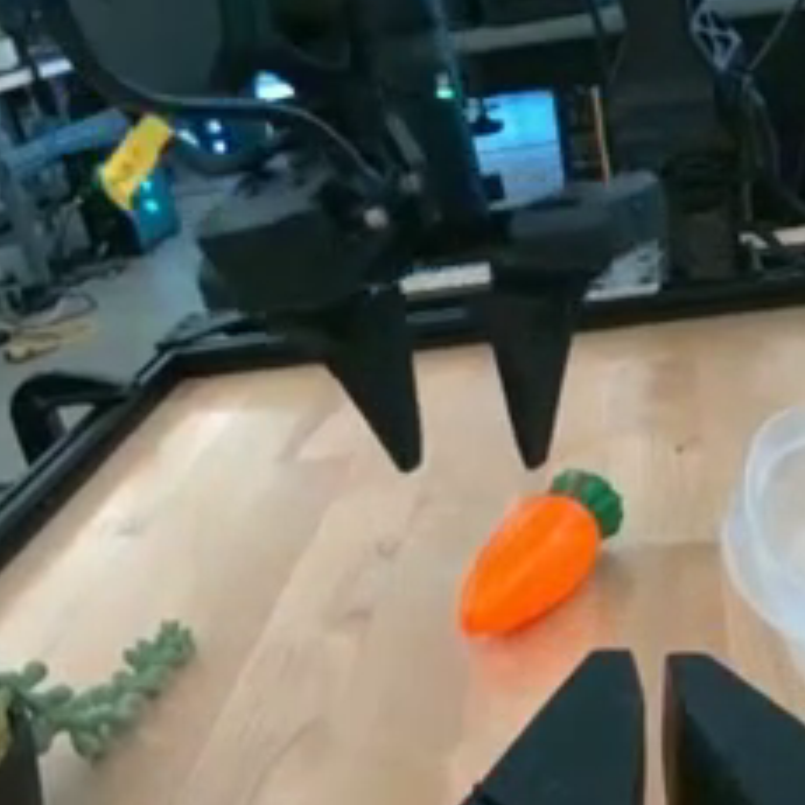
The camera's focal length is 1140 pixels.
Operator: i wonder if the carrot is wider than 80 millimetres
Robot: no
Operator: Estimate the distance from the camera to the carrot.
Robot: 438 millimetres
